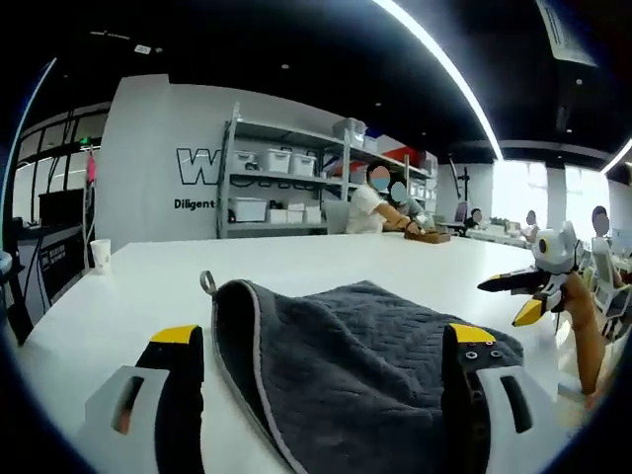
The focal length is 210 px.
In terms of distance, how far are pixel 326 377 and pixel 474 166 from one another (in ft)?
21.837

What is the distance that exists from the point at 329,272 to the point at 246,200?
1.923 m

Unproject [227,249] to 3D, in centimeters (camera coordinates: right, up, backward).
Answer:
(-34.9, -4.8, -73.7)

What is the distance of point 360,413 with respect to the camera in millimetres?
121

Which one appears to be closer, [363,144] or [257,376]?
[257,376]

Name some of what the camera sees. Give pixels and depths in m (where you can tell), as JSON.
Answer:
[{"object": "dark grey folded towel", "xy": [347, 365], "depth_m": 0.184}, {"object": "paper cup", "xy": [100, 256]}, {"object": "white table", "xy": [296, 263], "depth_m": 0.628}]

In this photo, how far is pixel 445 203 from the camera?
17.044 ft

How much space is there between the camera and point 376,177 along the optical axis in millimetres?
1682

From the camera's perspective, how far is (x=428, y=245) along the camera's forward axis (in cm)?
110.0

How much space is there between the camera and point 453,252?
0.904 metres

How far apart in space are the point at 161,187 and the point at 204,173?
0.587 metres

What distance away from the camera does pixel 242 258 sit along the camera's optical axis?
63.3 cm

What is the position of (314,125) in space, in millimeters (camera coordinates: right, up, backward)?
(-87, 1764, -3003)

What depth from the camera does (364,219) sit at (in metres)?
1.615

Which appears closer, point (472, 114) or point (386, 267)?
point (386, 267)

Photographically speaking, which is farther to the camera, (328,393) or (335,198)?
(335,198)

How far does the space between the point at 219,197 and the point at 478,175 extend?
6.277 m

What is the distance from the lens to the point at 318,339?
0.218 m
